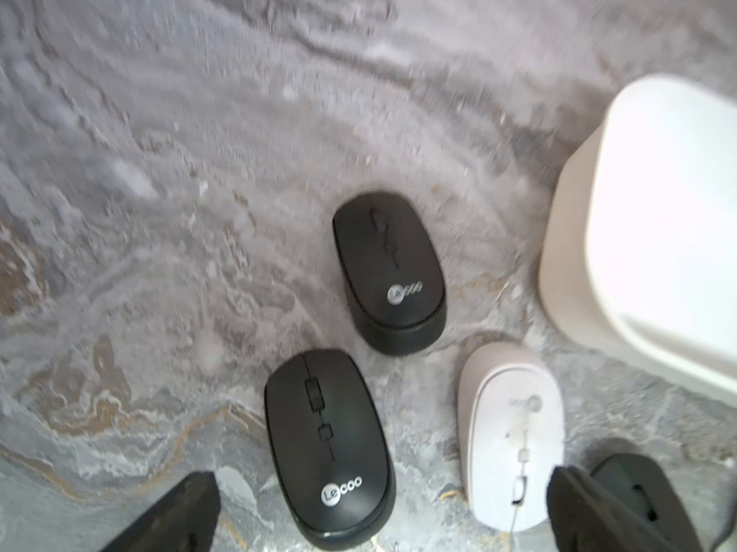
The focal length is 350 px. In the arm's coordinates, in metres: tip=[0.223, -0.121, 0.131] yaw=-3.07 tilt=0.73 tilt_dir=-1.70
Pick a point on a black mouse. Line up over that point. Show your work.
Black mouse: pixel (323, 424)
Where the gripper would land: (355, 433)
Offset right in the picture: about -0.015 m
Offset up in the picture: about 0.004 m
Picture right, in the arm's axes = (cos(yaw), sin(yaw)) = (cos(-3.07), sin(-3.07)) = (-0.997, -0.072)
Picture up, in the arm's axes = (-sin(yaw), cos(yaw)) = (0.072, -0.997)
Move = offset right * picture right + offset up * picture up = -0.015 * (-0.997, -0.072) + 0.004 * (0.072, -0.997) = (0.015, -0.003) m
Goal = tip + move = (0.223, -0.121) + (0.015, -0.003) = (0.238, -0.124) m
Length of the move = sqrt(0.015^2 + (-0.003)^2) = 0.015 m
Lined up before moving (within 0.02 m)? 0.015 < 0.02, so yes
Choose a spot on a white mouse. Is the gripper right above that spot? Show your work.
White mouse: pixel (512, 433)
Where the gripper would land: (355, 433)
Offset right in the picture: about 0.083 m
Offset up in the picture: about -0.002 m
Picture right, in the arm's axes = (cos(yaw), sin(yaw)) = (cos(-3.07), sin(-3.07)) = (-0.997, -0.072)
Picture up, in the arm's axes = (-sin(yaw), cos(yaw)) = (0.072, -0.997)
Move = offset right * picture right + offset up * picture up = 0.083 * (-0.997, -0.072) + (-0.002) * (0.072, -0.997) = (-0.083, -0.004) m
Goal = tip + move = (0.223, -0.121) + (-0.083, -0.004) = (0.140, -0.125) m
Length of the move = sqrt((-0.083)^2 + (-0.004)^2) = 0.083 m
Lined up (within 0.02 m)? 0.083 >= 0.02, so no
